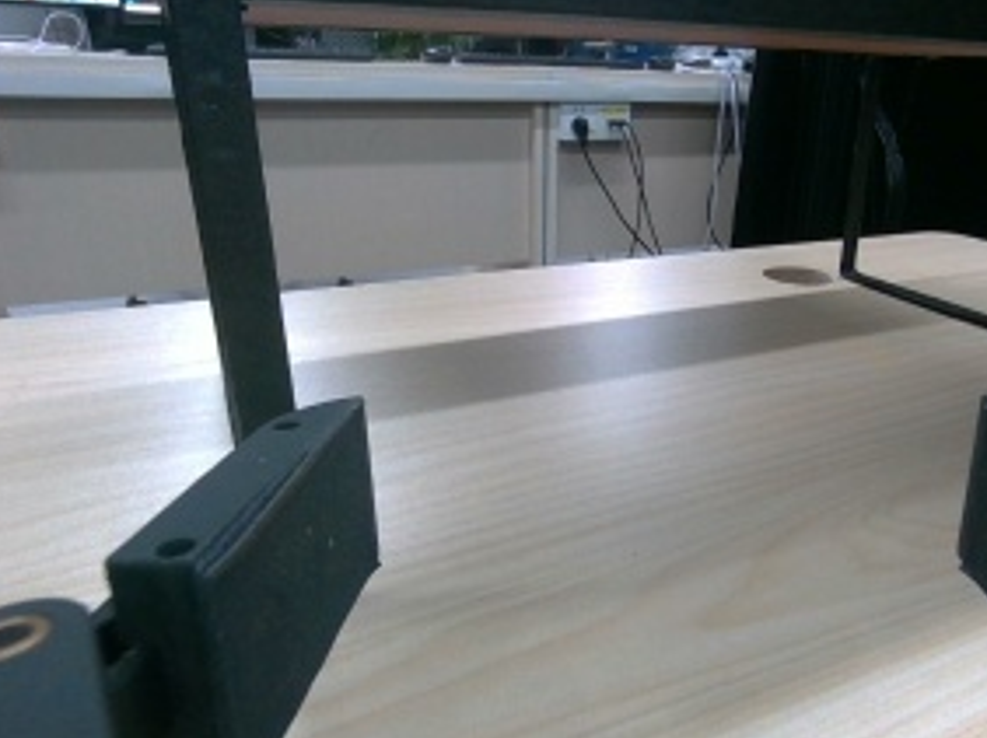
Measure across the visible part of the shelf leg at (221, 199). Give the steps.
True size ~ 1.3 cm
Endpoints: (194, 203), (263, 194)
Apparent size = sqrt((263 - 194)**2 + (203 - 194)**2) = 70 px
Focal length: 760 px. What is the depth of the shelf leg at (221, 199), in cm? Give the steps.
Depth = focal length * true size / apparent size = 760 * 1.3 / 70 = 14.1 cm
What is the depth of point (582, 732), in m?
0.151
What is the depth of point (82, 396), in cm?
29.6
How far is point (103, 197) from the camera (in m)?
1.241
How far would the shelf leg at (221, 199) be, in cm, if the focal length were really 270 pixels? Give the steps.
Depth = focal length * true size / apparent size = 270 * 1.3 / 70 = 5.0 cm
